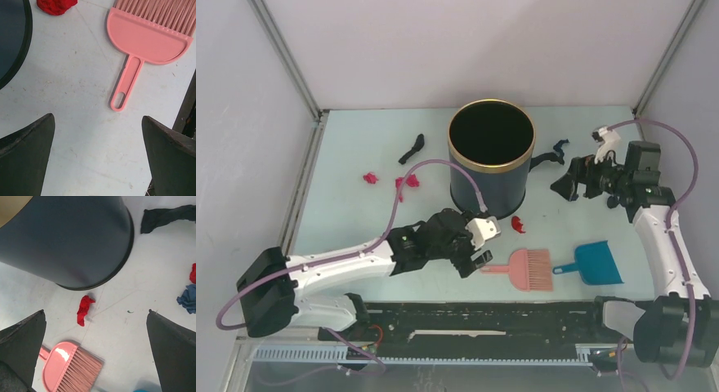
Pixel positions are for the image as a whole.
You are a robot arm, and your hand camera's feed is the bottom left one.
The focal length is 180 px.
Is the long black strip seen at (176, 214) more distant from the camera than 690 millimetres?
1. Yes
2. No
2
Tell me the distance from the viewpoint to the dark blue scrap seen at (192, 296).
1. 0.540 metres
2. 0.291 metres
2
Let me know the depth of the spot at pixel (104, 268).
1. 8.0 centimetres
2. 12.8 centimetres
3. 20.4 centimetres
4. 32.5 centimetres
4
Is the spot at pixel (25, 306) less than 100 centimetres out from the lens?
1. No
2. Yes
2
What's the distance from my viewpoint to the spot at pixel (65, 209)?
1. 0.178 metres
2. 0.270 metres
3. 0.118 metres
1
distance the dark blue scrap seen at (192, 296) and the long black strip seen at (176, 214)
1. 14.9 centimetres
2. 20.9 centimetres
1
